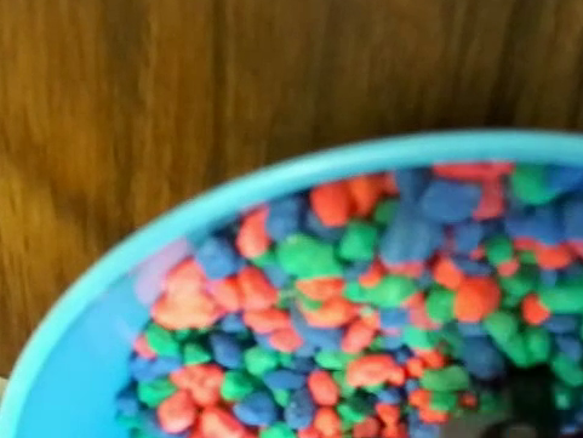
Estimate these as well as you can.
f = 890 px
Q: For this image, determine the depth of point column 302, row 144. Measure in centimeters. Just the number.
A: 18.4
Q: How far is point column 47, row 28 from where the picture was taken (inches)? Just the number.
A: 7.3
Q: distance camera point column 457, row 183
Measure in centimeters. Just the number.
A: 12.7
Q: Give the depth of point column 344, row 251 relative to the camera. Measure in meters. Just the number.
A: 0.140
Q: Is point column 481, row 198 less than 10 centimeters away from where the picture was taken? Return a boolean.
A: false
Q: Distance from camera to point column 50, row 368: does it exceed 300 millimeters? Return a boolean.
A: false
